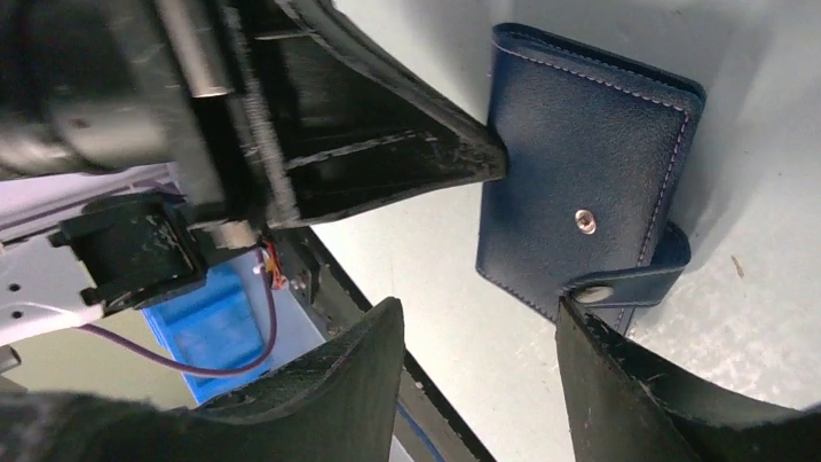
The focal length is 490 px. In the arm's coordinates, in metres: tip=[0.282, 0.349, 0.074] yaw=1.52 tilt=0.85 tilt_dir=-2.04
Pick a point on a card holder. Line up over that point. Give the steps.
Card holder: pixel (593, 118)
Going straight down, the gripper lands at: (575, 245)
Error right in the picture ≈ 0.004 m
Error up in the picture ≈ 0.048 m
Picture right, in the arm's axes = (cos(yaw), sin(yaw)) = (cos(1.52), sin(1.52)) = (0.051, 0.999)
Picture up, in the arm's axes = (-sin(yaw), cos(yaw)) = (-0.999, 0.051)
Move = error right × picture right + error up × picture up = 0.004 × (0.051, 0.999) + 0.048 × (-0.999, 0.051) = (-0.048, 0.006) m
Goal = tip + move = (0.282, 0.349) + (-0.048, 0.006) = (0.234, 0.355) m
Distance to move = √((-0.048)² + 0.006²) = 0.048 m
Lined up before moving (within 0.02 m)? 0.048 ≥ 0.02, so no
